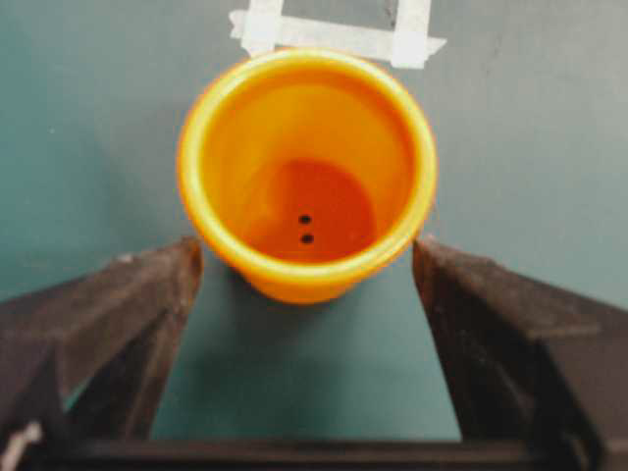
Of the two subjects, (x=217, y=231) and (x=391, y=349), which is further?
(x=391, y=349)

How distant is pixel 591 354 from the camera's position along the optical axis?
0.265 feet

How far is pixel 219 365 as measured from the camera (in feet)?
0.576

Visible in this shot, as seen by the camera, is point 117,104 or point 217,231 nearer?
point 217,231

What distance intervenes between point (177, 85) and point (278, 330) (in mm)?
88

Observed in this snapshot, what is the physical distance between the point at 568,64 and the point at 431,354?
11.3cm

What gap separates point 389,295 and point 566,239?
0.059 metres

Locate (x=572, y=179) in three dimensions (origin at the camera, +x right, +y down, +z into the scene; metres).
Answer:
(0.086, -0.017, 0.199)

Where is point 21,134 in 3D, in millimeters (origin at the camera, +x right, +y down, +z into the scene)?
(-90, -31, 198)

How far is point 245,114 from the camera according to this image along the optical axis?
0.148 meters

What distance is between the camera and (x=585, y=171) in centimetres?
20.0

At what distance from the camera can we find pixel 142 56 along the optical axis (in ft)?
0.686

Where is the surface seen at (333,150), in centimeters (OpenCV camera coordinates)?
(0.8, -2.2, 17.2)

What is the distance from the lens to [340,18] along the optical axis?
21.7 centimetres

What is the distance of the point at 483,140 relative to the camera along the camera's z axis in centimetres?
20.3

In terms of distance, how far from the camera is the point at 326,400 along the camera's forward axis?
174mm

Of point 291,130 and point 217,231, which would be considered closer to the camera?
point 217,231

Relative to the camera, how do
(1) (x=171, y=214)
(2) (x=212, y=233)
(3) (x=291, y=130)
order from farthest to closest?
(1) (x=171, y=214), (3) (x=291, y=130), (2) (x=212, y=233)

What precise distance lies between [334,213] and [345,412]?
0.057m

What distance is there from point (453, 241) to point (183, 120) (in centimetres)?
9.4

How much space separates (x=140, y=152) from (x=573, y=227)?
0.450 feet

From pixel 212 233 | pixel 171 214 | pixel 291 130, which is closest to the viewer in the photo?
pixel 212 233

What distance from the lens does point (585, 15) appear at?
0.727ft
